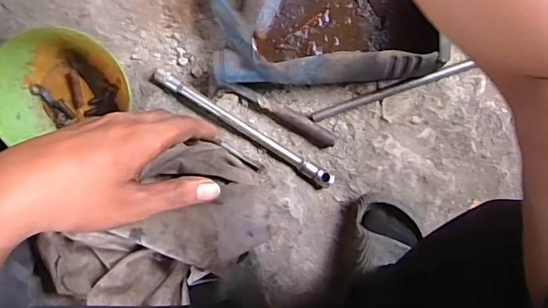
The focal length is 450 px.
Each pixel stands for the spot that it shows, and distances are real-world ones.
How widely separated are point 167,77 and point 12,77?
0.22 metres

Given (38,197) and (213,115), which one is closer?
(38,197)

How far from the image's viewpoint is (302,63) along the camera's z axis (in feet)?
1.95

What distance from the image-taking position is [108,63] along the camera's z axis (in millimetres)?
673

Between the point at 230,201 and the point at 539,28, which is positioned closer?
the point at 539,28

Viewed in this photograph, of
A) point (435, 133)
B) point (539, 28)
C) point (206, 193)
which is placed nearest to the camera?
point (539, 28)

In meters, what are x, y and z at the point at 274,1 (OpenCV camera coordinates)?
(0.001, -0.222, 0.661)

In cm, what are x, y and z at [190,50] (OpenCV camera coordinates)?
(-12.5, -15.6, 68.6)

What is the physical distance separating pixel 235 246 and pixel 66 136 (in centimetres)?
33.8

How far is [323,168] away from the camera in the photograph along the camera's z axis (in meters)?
0.67

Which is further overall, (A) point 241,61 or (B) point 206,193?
(A) point 241,61

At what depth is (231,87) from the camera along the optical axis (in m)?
0.66

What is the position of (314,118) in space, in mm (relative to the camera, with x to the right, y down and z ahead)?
(58, -51, 660)

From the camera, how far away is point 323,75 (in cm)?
61.3

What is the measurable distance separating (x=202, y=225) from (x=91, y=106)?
26.9 centimetres

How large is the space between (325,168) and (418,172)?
0.435 feet

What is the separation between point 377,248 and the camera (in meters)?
0.62

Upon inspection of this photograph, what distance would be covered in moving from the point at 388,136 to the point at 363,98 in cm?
7.0

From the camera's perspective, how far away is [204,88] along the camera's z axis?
27.26 inches

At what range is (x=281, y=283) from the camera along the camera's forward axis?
0.69 m

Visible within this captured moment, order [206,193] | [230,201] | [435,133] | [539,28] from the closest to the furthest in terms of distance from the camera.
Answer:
[539,28] → [206,193] → [230,201] → [435,133]

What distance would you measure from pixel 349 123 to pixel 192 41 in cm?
26.5

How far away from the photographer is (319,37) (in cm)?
66.9
